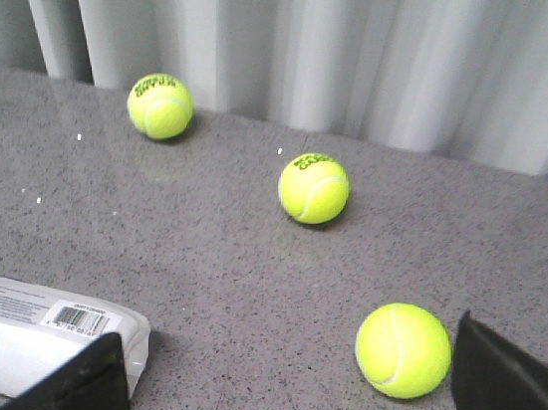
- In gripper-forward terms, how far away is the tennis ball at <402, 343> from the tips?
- ~7.3 inches
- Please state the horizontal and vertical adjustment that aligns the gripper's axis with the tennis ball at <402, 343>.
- right 3.0 inches, then down 4.7 inches
